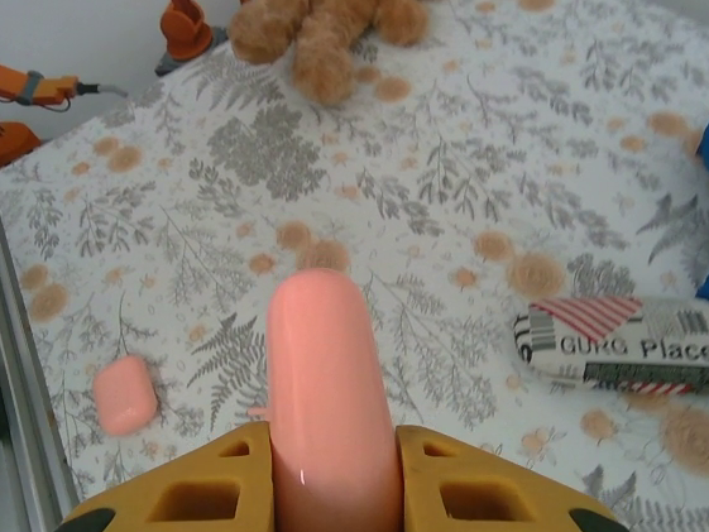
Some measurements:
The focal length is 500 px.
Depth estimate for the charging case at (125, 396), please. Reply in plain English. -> The range from the camera to the charging case at (125, 396) is 37.4 cm.
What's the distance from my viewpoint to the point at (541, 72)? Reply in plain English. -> The range from the camera to the point at (541, 72) is 51.0 cm.
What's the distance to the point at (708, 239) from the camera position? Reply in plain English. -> Relative to the camera, the point at (708, 239) sits at a depth of 38.4 cm.
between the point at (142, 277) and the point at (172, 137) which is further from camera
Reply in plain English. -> Looking at the point at (142, 277) and the point at (172, 137), the one further back is the point at (172, 137).
